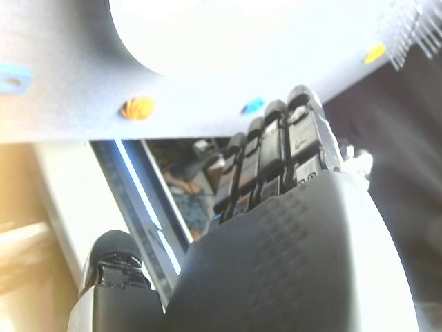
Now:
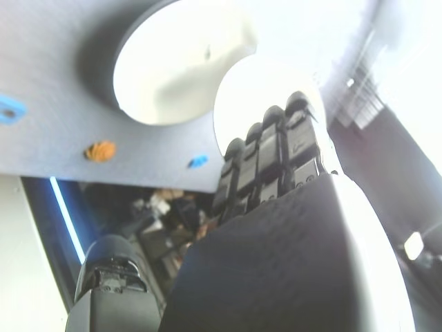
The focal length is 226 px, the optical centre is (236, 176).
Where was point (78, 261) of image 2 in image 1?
[144, 208]
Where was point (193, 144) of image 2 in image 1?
[245, 87]
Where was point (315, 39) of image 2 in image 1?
out of view
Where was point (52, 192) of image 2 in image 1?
[116, 147]
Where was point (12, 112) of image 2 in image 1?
[16, 80]
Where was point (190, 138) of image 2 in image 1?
[239, 81]
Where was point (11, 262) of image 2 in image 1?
[88, 210]
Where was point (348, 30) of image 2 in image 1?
out of view
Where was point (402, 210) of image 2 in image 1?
out of view
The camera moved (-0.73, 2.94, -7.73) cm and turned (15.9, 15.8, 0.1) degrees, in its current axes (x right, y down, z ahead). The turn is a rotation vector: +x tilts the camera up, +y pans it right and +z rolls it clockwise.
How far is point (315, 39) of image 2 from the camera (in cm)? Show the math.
Same point in image 1: out of view, so can't triangulate
Depth ≈ 41.1 cm
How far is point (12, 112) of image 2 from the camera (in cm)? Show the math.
Same point in image 1: (16, 80)
Lens distortion: too large to triangulate
Depth ≈ 21.7 cm
